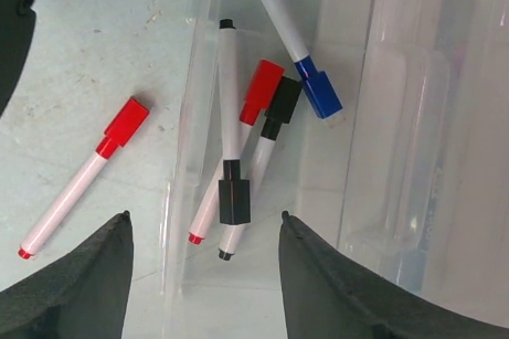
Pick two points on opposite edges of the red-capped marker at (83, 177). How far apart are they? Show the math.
Real size ~ 10.5 cm
Endpoints: (23, 257), (141, 104)
Size in pixels = sqrt((141 - 23)**2 + (257 - 104)**2) = 193 px
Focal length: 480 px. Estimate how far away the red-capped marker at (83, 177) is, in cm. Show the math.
Depth = focal length * real size / size in pixels = 480 * 10.5 / 193 = 26.1 cm
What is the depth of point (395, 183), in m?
0.195
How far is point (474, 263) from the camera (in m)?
0.146
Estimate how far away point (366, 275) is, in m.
0.096
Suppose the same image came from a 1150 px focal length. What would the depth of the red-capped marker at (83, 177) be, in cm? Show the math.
Depth = focal length * real size / size in pixels = 1150 * 10.5 / 193 = 62.6 cm
